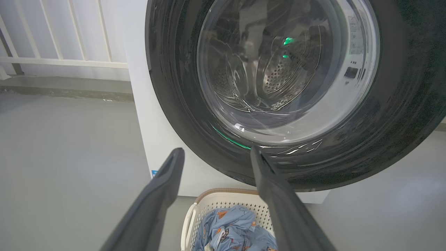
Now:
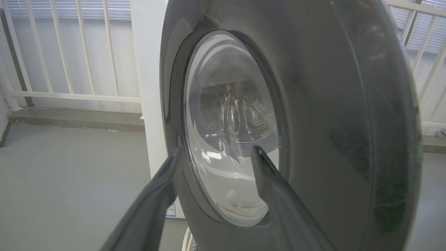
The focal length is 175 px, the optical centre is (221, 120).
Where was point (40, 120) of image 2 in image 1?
[30, 88]
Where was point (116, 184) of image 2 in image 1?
[111, 157]
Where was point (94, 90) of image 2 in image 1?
[85, 55]
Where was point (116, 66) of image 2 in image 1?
[106, 27]
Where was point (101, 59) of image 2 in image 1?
[88, 17]
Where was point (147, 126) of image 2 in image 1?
[136, 90]
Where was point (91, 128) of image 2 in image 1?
[84, 98]
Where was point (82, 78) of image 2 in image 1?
[70, 41]
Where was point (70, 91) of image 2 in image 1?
[59, 56]
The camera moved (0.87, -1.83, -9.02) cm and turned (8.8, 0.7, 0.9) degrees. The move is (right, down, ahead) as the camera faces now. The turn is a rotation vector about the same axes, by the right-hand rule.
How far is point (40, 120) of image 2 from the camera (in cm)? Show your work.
In image 1: (30, 88)
Lens distortion: too large to triangulate
Depth by eye ≈ 115.1 cm
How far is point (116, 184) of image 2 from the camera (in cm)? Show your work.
In image 1: (111, 157)
Lens distortion: small
Corrected for the turn = (111, 157) rotated by (-8.8, -0.7, -0.9) degrees = (104, 189)
Shift in x = 104 - 116 = -12 px
Pixels from centre = 104 - 221 = -117 px
Depth = (focal length * move right - pixels from centre * move ahead) / shift = (175 * 0.87 - (-117) * (-9.02)) / (-12) = (152.25 - 1055.34) / (-12) = -903.09 / (-12) = 75.3 cm
